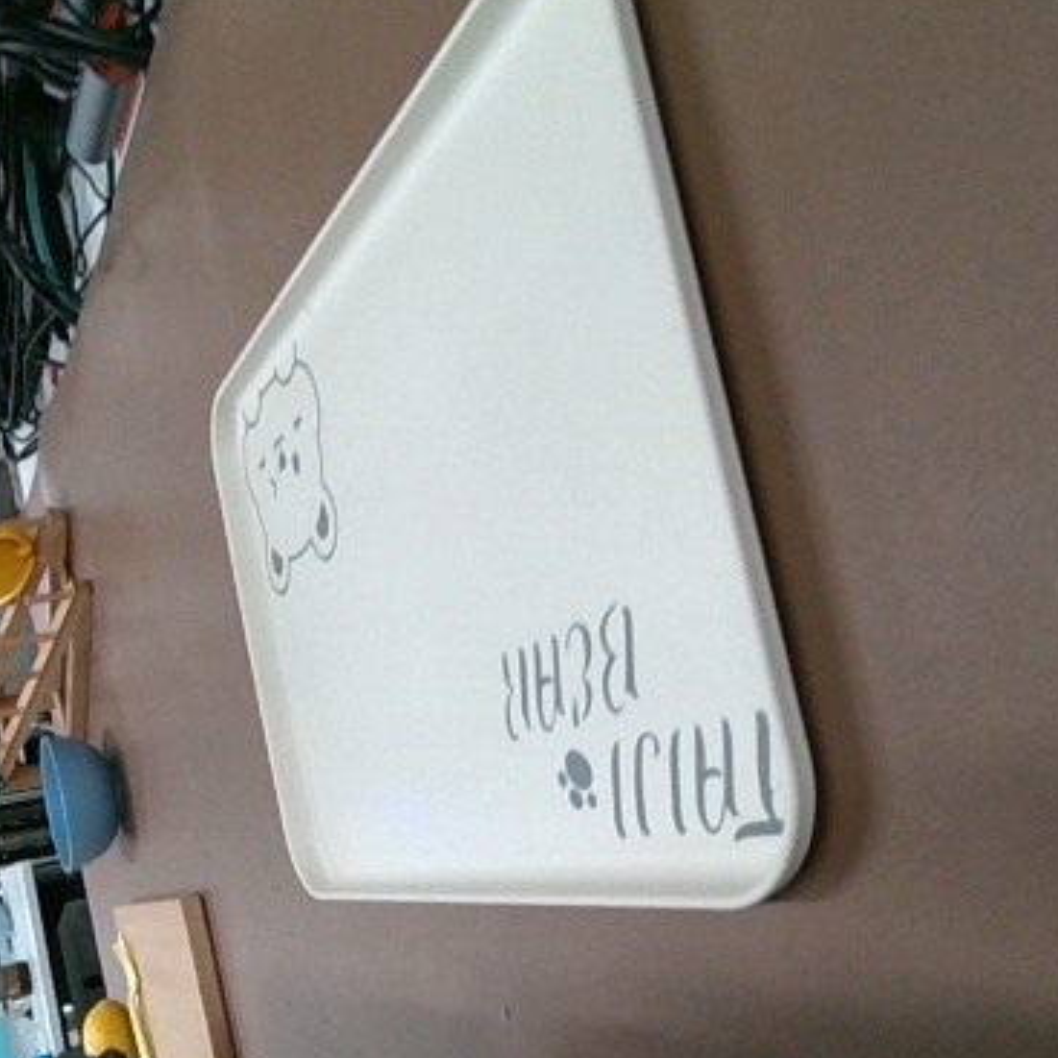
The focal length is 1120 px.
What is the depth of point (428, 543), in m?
0.419
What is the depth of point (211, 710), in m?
0.731
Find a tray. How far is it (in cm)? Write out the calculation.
Location: (511, 609)
Edges: (403, 107), (569, 903)
Size in pixels = √((569 − 403)² + (903 − 107)²) = 813 px
Actual size ≈ 26.6 cm
Depth = focal length × actual size / size in pixels = 1120 × 26.6 / 813 = 36.6 cm
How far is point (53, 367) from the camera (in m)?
1.049
